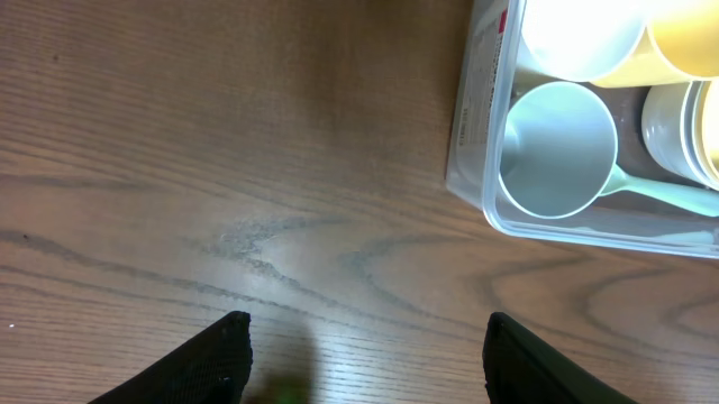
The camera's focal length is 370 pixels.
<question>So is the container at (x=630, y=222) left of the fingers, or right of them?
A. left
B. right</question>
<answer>B</answer>
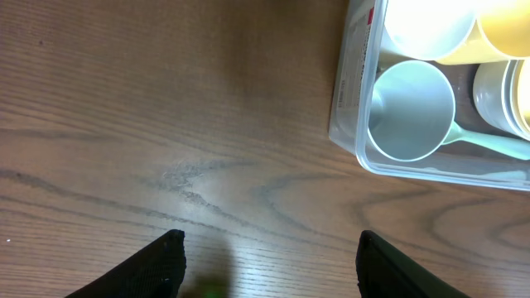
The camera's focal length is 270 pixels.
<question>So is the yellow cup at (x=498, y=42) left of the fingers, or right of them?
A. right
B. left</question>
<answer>A</answer>
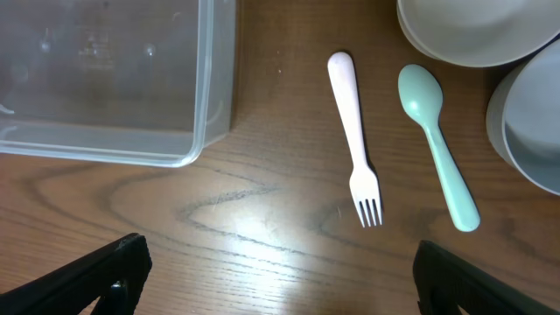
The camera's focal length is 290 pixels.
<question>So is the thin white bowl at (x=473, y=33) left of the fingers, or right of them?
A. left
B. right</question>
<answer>B</answer>
